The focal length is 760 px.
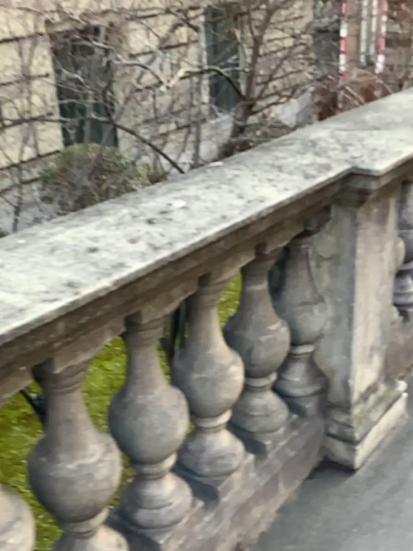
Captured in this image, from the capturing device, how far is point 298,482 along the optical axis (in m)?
2.38

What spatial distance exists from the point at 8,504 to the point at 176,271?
57 centimetres

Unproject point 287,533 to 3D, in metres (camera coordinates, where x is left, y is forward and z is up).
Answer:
(-0.24, 2.21, -0.76)

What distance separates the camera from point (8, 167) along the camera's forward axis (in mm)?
2606

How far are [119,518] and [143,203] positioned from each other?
77cm

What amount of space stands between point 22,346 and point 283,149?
3.91 ft

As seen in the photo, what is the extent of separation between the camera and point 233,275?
2.05 meters

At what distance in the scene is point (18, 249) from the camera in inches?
55.3

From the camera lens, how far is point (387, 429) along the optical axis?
269 cm

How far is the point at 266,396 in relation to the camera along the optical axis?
220 centimetres

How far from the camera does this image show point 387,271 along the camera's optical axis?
283 centimetres

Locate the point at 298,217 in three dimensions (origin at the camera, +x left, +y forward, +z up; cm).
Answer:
(-23, 194, 15)

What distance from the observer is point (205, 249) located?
1601 millimetres

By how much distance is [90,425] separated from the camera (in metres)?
2.00

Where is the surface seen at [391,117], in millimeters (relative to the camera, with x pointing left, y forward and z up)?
(-617, 2565, 528)
